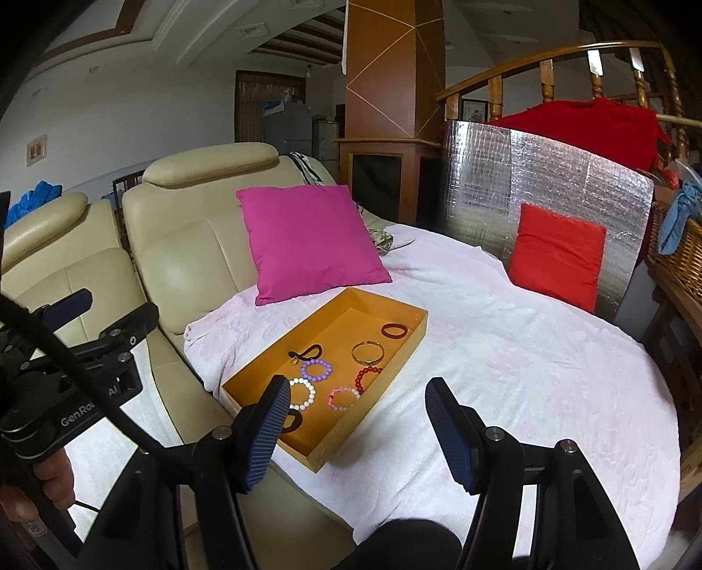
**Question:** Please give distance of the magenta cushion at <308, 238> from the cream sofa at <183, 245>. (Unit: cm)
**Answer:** 36.1 cm

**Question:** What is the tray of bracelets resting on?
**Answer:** A pale, whitish cloth

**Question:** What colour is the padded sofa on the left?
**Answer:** The sofa is cream.

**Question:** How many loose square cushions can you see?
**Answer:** There are two loose square cushions.

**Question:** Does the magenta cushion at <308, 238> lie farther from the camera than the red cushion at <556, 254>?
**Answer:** No

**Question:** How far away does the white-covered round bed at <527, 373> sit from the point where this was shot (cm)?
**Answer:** 45.4 cm

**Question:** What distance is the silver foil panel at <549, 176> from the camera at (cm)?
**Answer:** 80.3 cm

